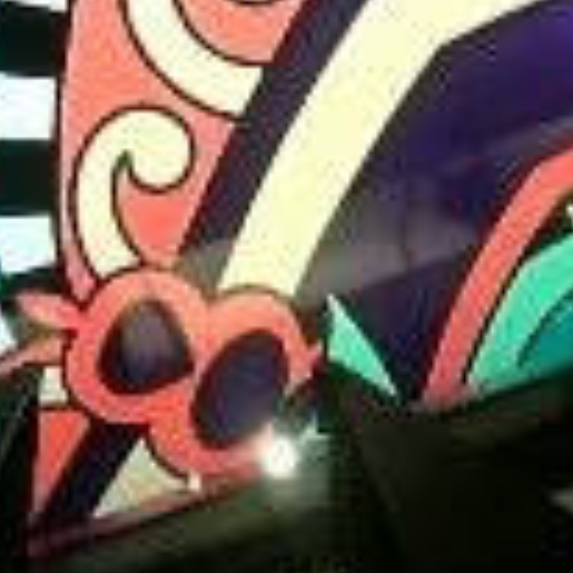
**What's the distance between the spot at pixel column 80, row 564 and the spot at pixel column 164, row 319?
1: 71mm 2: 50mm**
1

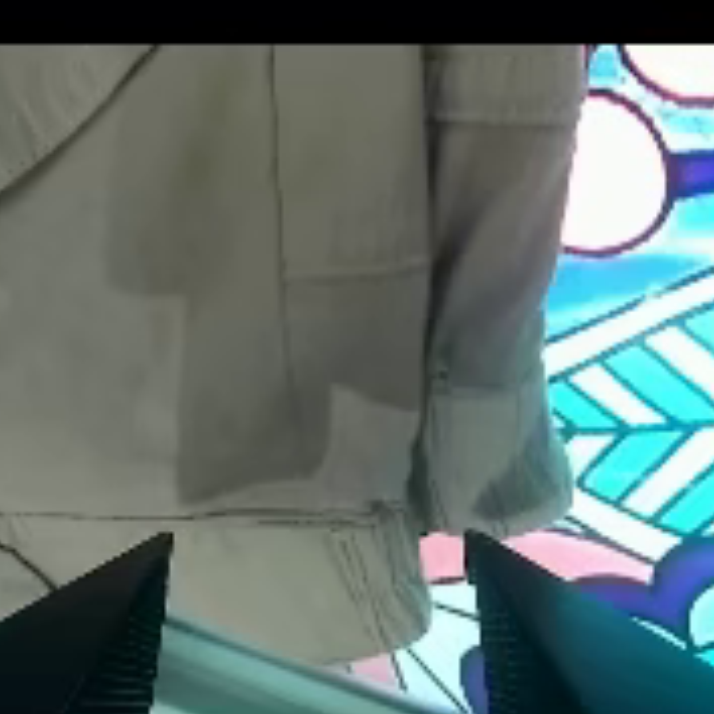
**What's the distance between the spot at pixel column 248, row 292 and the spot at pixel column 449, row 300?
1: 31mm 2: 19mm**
1

